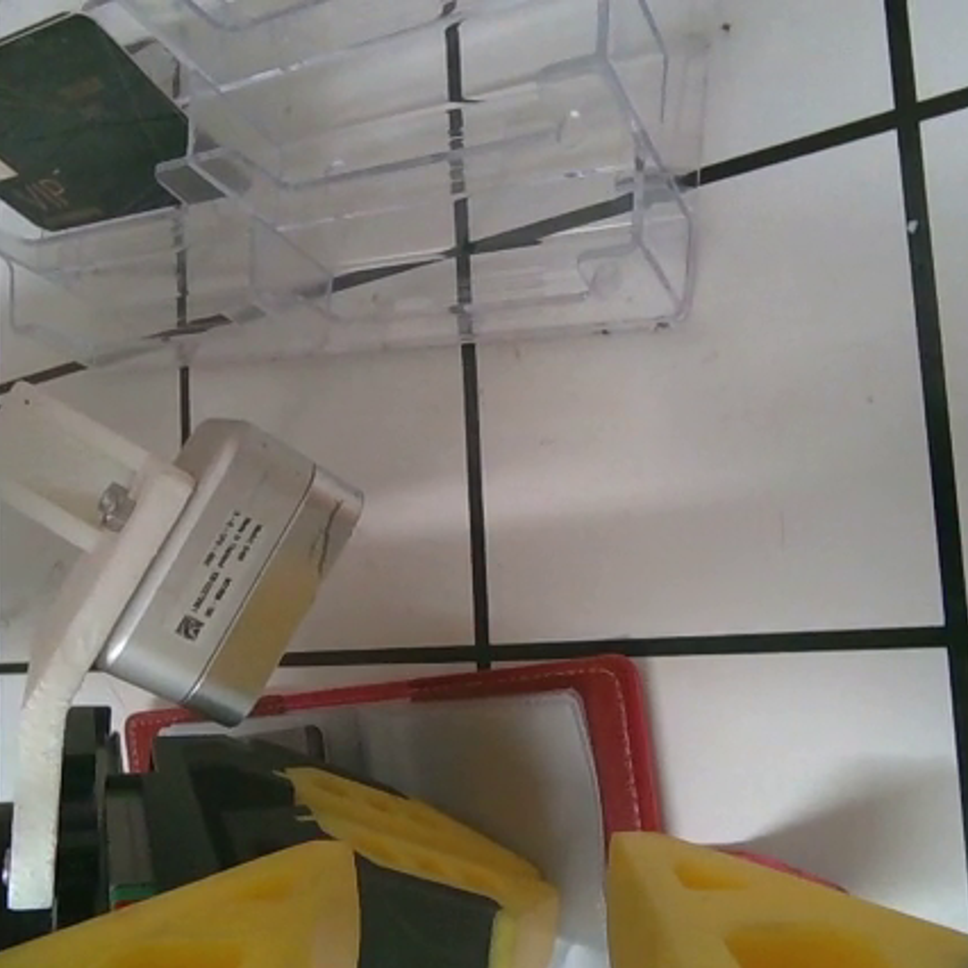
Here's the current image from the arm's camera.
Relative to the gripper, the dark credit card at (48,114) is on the left.
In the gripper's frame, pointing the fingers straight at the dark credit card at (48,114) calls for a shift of 0.10 m to the left and 0.07 m up.
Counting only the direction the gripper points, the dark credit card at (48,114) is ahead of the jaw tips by 0.17 m.
